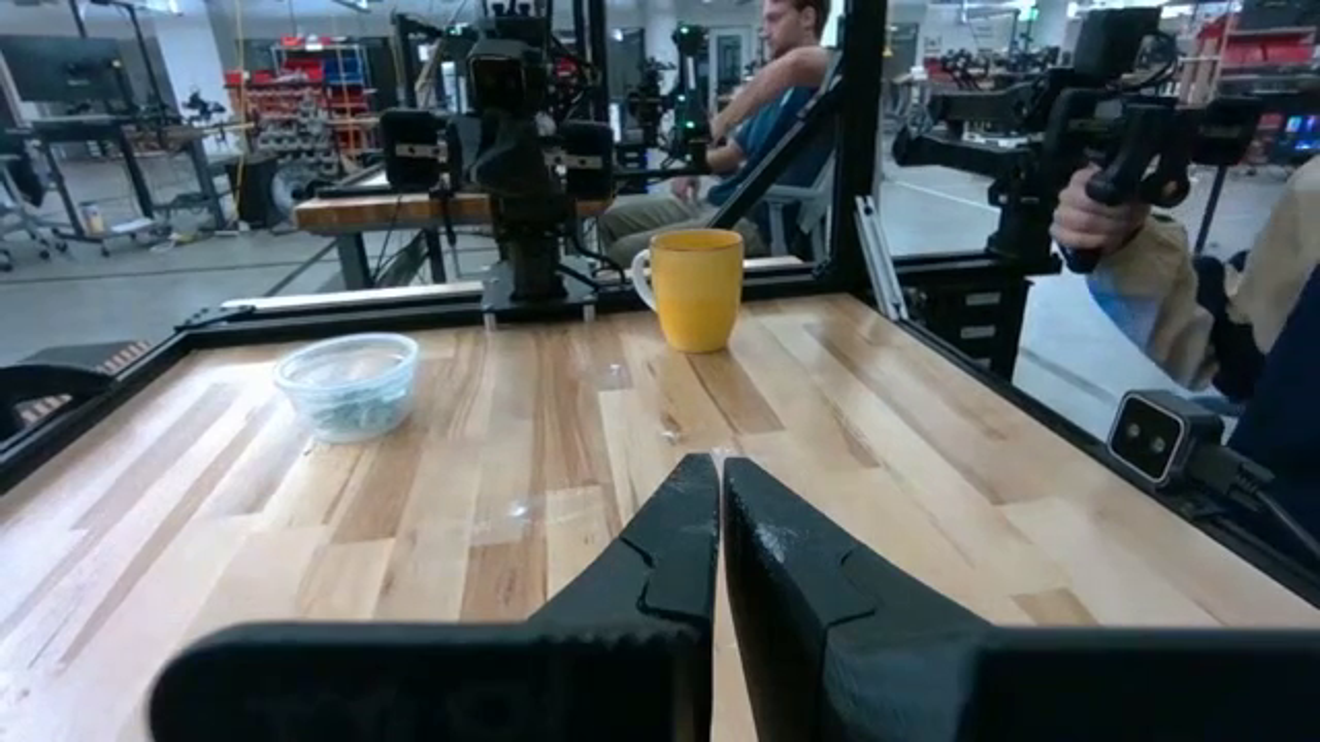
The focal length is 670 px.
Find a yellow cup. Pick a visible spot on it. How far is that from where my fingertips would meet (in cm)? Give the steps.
Where the fingertips would meet: at (727, 494), depth: about 11.0 cm
Yellow cup: at (694, 256), depth: about 58.8 cm
Forward = object depth - fingertip depth = 58.8 - 11.0 = 47.8 cm
Right of the fingertips: about 1.5 cm
Down from the fingertips: about -12.6 cm
Distance = sqrt(forward^2 + right^2 + down^2) = sqrt(47.8^2 + 1.5^2 + (-12.6)^2) = 49.5 cm
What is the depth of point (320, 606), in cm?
34.0
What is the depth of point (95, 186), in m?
4.455
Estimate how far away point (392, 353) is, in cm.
55.3
